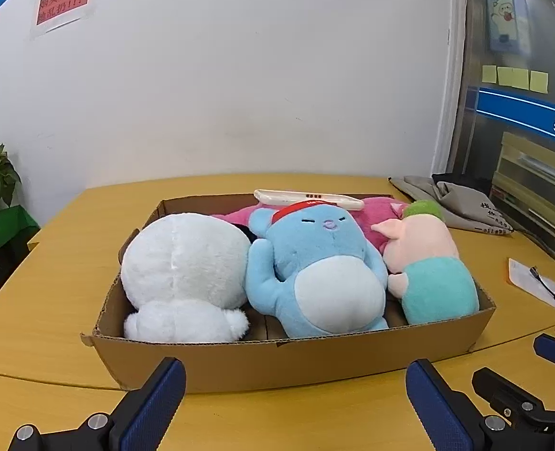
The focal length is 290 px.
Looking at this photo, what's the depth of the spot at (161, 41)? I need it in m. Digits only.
0.738
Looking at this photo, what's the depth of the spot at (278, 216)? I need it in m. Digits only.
0.343
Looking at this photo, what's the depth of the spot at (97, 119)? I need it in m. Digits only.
0.808
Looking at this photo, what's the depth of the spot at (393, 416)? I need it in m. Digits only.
0.233
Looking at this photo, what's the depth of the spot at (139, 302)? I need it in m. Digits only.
0.278
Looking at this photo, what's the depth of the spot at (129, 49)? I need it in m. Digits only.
0.728
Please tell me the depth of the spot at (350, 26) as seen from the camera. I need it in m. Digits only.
0.786
